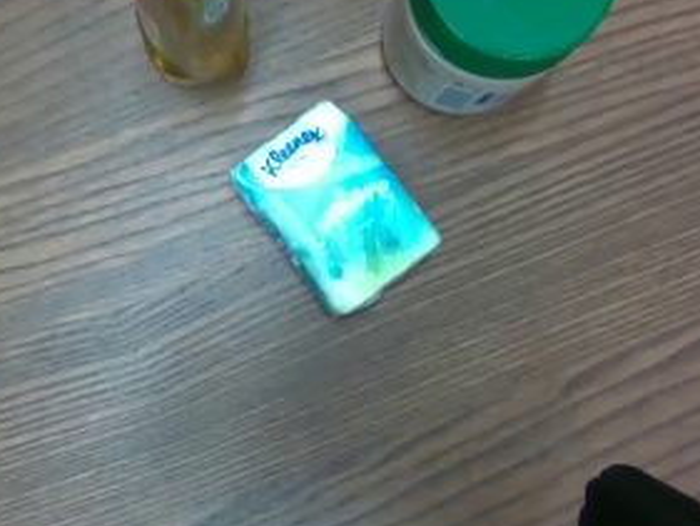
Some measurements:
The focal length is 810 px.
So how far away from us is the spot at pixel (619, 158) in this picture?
37.0 cm
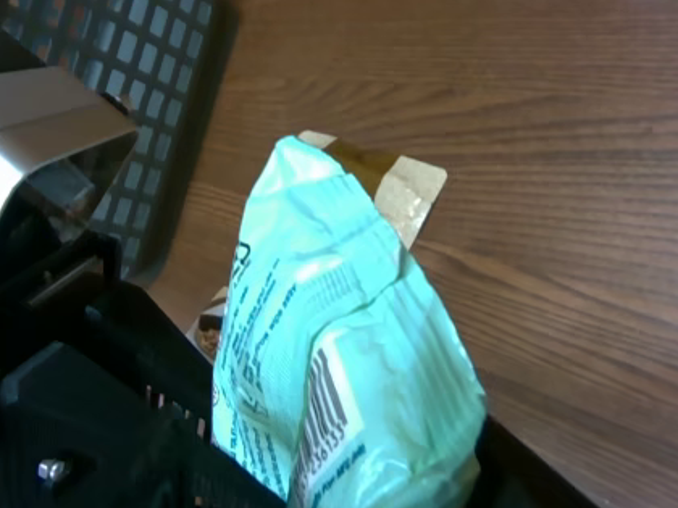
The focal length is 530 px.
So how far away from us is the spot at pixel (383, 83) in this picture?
43.8 cm
